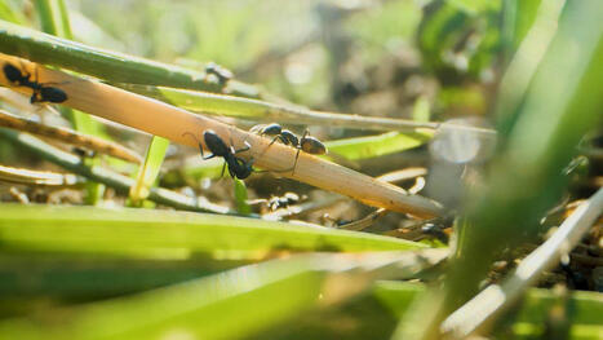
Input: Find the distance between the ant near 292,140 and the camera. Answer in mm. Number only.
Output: 88
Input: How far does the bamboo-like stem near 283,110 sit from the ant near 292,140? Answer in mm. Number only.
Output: 4
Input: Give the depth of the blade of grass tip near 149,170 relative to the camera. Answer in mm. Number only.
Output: 88
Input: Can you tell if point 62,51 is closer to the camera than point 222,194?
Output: Yes.
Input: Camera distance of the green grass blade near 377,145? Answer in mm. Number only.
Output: 96
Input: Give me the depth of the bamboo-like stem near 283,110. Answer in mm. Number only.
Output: 91
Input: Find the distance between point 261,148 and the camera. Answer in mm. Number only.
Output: 82
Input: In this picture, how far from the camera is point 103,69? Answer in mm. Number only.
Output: 82
